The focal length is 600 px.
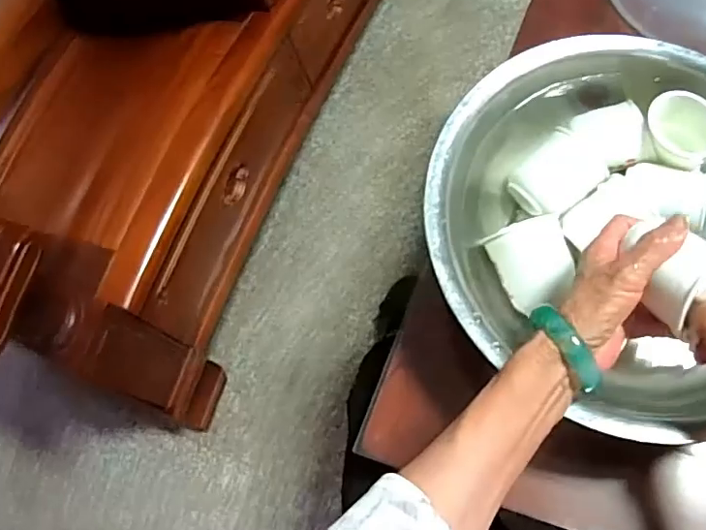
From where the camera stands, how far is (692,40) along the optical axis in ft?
1.803

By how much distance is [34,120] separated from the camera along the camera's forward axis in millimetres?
1082

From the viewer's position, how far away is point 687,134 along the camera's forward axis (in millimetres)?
455

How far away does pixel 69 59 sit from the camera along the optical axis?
1.071 m

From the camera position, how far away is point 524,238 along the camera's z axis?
1.531ft

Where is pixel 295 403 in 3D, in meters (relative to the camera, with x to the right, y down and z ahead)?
(-0.106, 0.251, 1.065)

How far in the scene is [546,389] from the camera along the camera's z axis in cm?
33.8

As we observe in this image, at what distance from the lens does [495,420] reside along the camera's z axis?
0.328m

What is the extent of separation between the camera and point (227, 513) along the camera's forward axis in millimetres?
1011

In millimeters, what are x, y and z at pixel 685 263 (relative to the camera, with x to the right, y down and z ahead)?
(203, -7, 327)

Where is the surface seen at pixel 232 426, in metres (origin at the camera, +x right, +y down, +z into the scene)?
(-0.230, 0.298, 1.081)

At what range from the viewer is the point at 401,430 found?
0.464 metres
